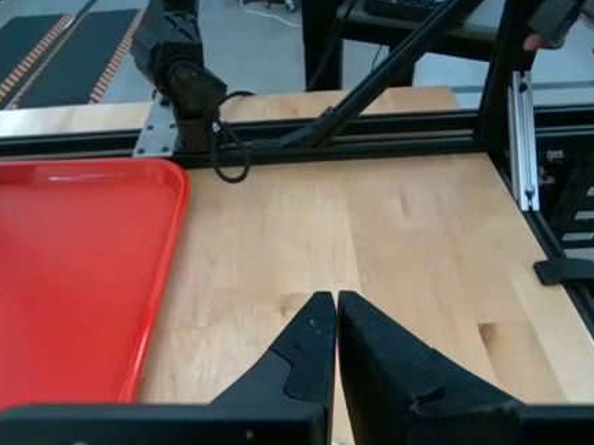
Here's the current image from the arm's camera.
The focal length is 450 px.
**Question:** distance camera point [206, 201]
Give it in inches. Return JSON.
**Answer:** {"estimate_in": 20.6}

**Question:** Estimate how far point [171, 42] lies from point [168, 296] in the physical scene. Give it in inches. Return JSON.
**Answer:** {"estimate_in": 10.2}

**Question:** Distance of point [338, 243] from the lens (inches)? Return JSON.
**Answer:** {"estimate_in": 18.2}

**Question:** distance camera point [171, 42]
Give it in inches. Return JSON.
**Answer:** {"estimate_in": 18.2}

